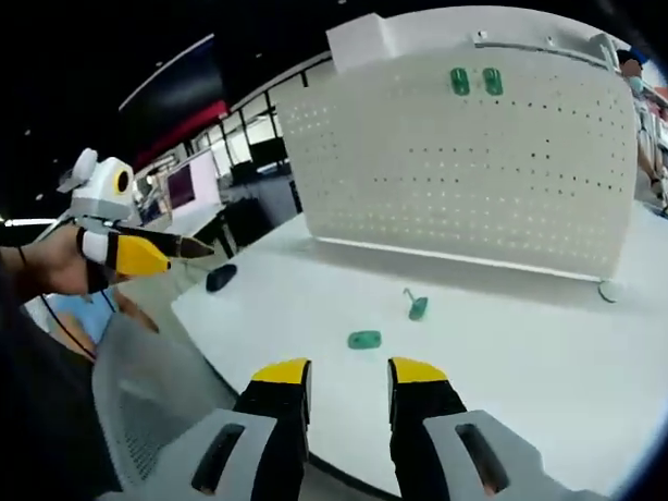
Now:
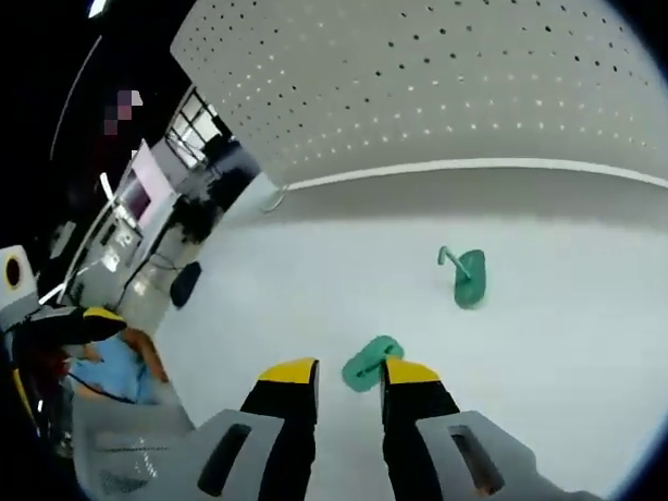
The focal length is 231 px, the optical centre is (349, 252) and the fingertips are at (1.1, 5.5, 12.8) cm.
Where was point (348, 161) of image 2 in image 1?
[366, 236]
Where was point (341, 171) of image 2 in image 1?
[359, 240]
